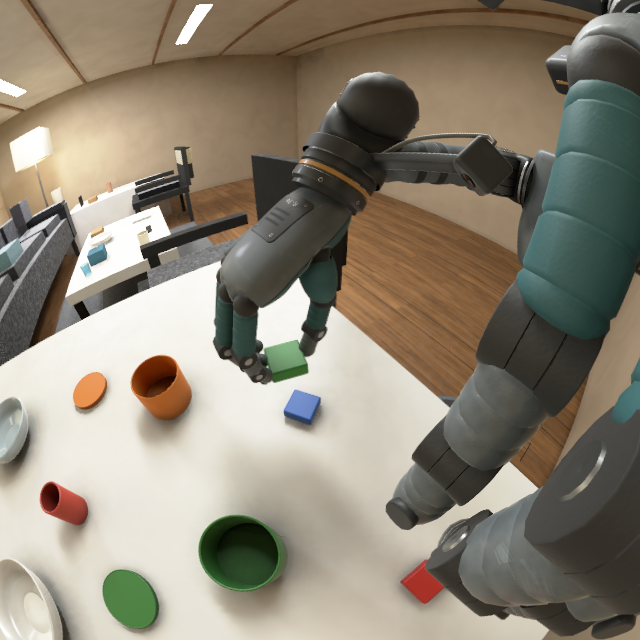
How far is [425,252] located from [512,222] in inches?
50.45

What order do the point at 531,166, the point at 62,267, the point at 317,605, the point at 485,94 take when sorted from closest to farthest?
1. the point at 317,605
2. the point at 531,166
3. the point at 485,94
4. the point at 62,267

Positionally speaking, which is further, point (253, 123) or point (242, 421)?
point (253, 123)

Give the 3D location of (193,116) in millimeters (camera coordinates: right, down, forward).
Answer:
(-2285, -3676, 3687)

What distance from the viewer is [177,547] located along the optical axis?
0.18m

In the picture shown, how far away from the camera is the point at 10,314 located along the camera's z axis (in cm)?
99.0

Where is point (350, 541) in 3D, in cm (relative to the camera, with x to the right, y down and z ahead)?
(2.9, 20.7, 20.0)

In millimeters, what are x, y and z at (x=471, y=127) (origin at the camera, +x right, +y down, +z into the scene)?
(1775, -2256, 2351)

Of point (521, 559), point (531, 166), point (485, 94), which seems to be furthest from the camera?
point (485, 94)

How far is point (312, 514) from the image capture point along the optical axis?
222 mm

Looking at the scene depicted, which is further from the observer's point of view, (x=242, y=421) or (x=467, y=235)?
(x=467, y=235)

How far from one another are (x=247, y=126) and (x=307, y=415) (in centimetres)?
582.8

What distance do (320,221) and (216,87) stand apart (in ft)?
18.72

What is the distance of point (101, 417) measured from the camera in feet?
0.93

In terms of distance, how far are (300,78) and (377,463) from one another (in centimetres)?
638.3

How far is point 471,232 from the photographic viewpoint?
3.00 m

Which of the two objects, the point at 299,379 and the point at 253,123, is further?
the point at 253,123

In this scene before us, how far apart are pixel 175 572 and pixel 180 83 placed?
5774 millimetres

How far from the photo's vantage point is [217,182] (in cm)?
476.2

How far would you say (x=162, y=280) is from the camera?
1.09m

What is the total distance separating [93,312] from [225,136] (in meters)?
4.24

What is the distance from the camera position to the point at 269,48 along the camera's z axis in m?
3.18

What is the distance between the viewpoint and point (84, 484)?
20.8 cm
